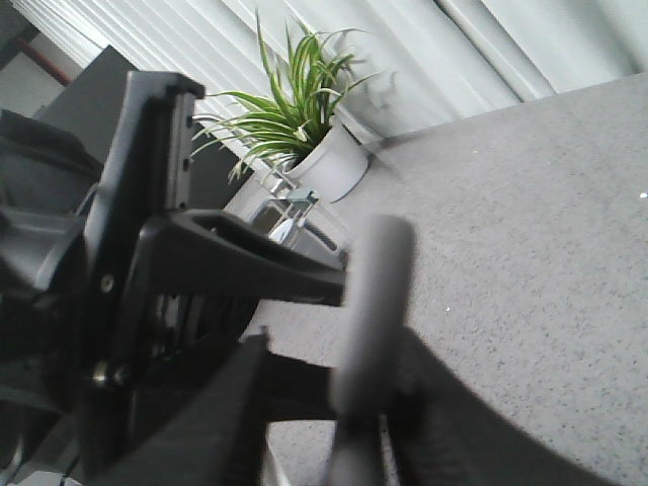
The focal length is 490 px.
The z-distance from the camera to the green plant at pixel (295, 101) is 105.1 centimeters.
From where the picture was taken, the white pot at pixel (339, 167) is about 109.7 centimeters away.
The surface at (608, 47) is at a depth of 62.4 centimeters.
The surface at (618, 219) appears at a camera distance of 47.4 centimeters.
The image puts the surface at (549, 124) at a depth of 68.5 centimeters.
Compared with the surface at (499, 472), the surface at (581, 449) is farther from the lens by 29.2 centimeters.
When the surface at (70, 327) and the surface at (568, 331) are compared by camera distance, the farther is the surface at (568, 331).
